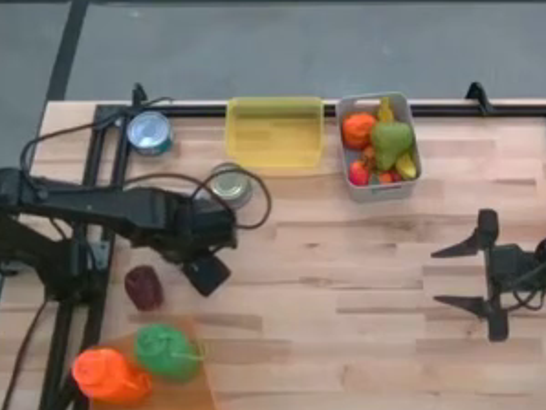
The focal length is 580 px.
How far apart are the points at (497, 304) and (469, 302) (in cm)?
4.0
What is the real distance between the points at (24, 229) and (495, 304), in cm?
67.5
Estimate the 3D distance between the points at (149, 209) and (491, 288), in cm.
49.6
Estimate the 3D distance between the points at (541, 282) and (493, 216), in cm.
11.4
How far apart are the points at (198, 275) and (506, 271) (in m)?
0.481
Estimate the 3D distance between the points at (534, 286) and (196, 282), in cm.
51.9
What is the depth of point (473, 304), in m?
0.829
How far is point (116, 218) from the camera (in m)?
0.764
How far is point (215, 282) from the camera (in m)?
0.949
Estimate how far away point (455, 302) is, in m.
0.842
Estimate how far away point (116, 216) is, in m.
0.760
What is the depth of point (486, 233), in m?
0.856
